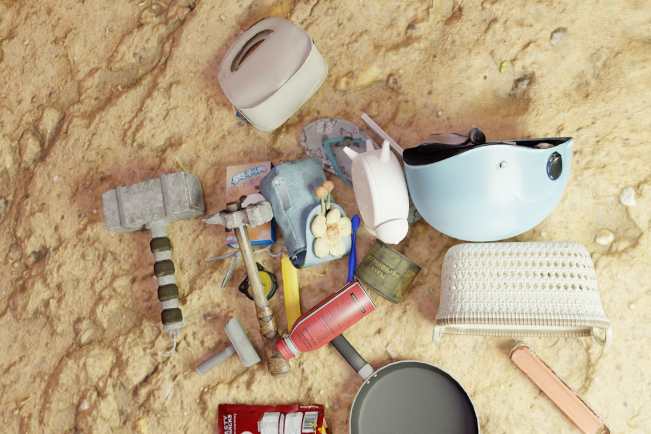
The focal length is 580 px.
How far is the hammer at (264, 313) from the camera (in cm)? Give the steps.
Edge pixels: (220, 211), (290, 371)
Actual span across the view ≈ 30.0 cm
Apparent span = √((290 - 220)² + (371 - 211)²) = 175 px
Distance from the camera = focal length · actual span / apparent span = 580 · 30.0 / 175 = 99.4 cm
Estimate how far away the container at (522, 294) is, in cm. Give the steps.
Edge pixels: (435, 319), (610, 322)
Actual span across the view ≈ 26.4 cm
Apparent span = √((610 - 435)² + (322 - 319)²) = 175 px
Distance from the camera = focal length · actual span / apparent span = 580 · 26.4 / 175 = 87.5 cm
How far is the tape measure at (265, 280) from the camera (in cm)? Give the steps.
Edge pixels: (271, 272), (249, 299)
Actual span across the view ≈ 6.2 cm
Apparent span = √((271 - 249)² + (299 - 272)²) = 35 px
Distance from the camera = focal length · actual span / apparent span = 580 · 6.2 / 35 = 102.7 cm
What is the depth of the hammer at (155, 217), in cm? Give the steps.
Edge pixels: (126, 185), (171, 354)
Actual span across the view ≈ 32.1 cm
Apparent span = √((171 - 126)² + (354 - 185)²) = 175 px
Distance from the camera = focal length · actual span / apparent span = 580 · 32.1 / 175 = 106.4 cm
